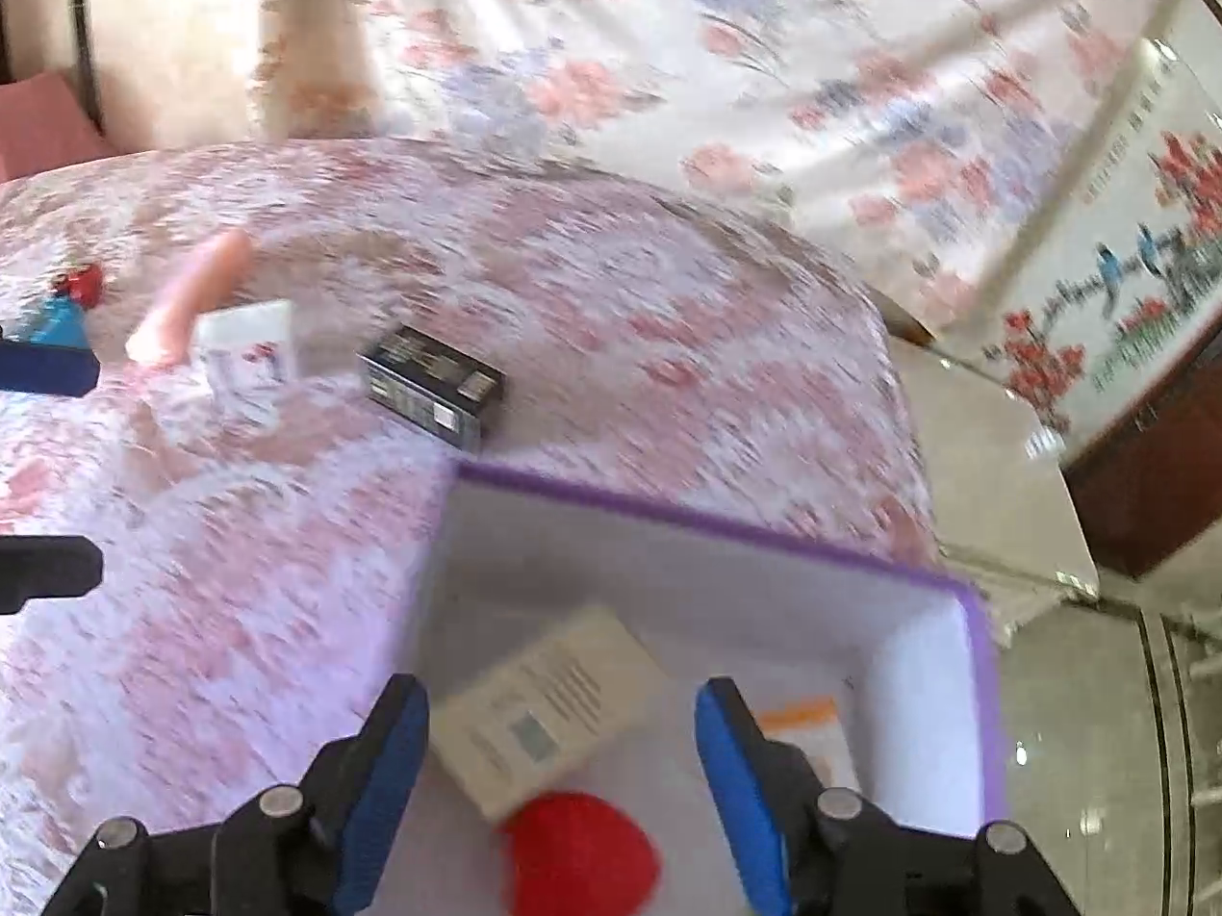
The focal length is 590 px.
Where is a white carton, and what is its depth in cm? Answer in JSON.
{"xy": [247, 360], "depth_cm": 32.2}
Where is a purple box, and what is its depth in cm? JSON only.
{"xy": [983, 692], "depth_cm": 20.4}
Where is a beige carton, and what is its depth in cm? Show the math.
Location: (546, 711)
Opposite edges: (508, 655), (583, 766)
Size in pixels = sqrt((583 - 508)^2 + (766 - 655)^2) = 134 px
Physical size ≈ 5.3 cm
Distance = focal length * physical size / size in pixels = 590 * 5.3 / 134 = 23.3 cm
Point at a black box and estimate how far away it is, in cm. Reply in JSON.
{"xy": [435, 389], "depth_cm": 31.6}
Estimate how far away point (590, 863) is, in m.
0.206
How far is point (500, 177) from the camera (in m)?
0.523
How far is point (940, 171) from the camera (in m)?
0.607
